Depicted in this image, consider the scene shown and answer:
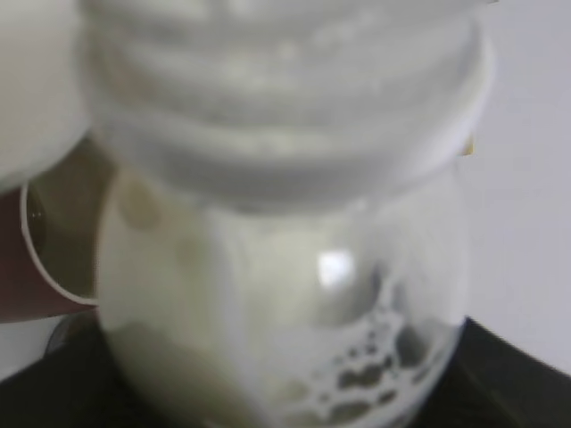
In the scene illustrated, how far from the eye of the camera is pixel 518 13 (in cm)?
39.7

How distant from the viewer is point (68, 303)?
0.554 feet

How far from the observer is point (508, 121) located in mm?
383

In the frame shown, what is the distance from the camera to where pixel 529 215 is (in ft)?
1.215

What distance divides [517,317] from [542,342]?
26mm

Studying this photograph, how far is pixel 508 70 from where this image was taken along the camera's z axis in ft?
1.277

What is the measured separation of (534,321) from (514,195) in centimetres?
10.4

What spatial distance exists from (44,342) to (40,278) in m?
0.110

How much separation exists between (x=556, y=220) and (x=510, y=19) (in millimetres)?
183

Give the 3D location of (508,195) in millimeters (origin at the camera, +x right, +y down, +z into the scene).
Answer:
(188, -2, 376)

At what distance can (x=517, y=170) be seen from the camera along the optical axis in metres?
0.377

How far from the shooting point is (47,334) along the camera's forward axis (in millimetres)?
245

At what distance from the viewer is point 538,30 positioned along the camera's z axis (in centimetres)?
39.1

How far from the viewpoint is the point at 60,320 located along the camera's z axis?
25.4cm

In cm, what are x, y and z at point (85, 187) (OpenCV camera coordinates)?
(-10.4, -0.5, 22.7)

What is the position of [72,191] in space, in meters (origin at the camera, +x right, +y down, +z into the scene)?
(-0.111, -0.003, 0.228)

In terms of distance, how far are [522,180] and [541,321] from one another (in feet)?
0.382
